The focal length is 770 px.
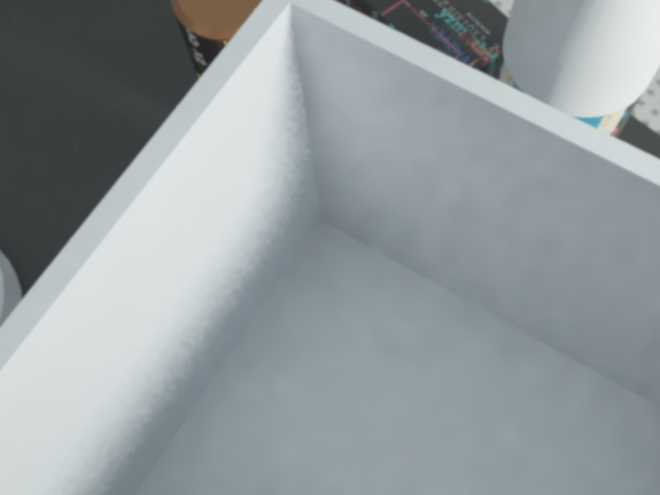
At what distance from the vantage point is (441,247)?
1.437ft

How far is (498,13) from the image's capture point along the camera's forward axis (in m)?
0.491

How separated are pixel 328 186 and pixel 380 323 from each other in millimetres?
94

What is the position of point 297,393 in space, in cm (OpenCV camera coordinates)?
(-1.9, 8.8, 47.2)

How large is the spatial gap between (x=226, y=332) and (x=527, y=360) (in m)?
0.183

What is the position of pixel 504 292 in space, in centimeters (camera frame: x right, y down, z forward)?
(10.0, 2.6, 44.2)

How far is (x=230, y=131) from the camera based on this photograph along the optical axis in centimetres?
32.3

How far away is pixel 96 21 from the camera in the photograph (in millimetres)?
587

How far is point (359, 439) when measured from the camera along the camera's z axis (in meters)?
0.460

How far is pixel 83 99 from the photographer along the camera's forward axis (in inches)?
22.12

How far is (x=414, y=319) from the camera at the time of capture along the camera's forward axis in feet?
1.591

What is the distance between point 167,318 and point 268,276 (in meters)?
0.115

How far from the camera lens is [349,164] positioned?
1.355ft

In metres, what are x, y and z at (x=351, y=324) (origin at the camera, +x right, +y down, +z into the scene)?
(0.014, 0.048, 0.486)

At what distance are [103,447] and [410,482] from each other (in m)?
0.175

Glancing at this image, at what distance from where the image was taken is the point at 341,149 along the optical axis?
0.403 meters
